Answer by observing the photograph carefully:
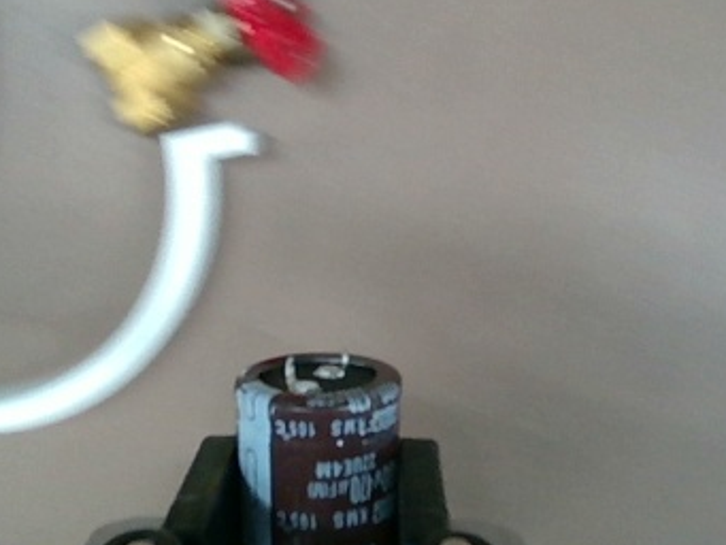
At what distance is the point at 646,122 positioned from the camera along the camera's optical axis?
0.308 meters

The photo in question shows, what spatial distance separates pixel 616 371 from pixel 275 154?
156mm

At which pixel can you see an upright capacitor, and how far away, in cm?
[320,505], 14.5 cm

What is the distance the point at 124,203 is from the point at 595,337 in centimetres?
18.6

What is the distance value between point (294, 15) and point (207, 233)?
87 millimetres

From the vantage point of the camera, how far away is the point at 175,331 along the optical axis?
1.027 ft

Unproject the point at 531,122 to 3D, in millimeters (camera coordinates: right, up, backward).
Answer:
(63, 57, -306)

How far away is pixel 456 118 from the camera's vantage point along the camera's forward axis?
0.999ft

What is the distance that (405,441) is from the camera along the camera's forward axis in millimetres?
162

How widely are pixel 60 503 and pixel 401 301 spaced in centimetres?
15.1

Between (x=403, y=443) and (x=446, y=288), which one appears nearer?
(x=403, y=443)

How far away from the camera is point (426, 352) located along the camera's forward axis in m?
0.319

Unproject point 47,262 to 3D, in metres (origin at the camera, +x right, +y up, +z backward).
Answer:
(-0.117, 0.004, -0.307)

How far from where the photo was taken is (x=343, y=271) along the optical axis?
31.2cm

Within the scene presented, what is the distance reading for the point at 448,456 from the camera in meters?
0.326

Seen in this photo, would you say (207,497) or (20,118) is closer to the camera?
(207,497)

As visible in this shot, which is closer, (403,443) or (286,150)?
(403,443)

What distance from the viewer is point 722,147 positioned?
311mm
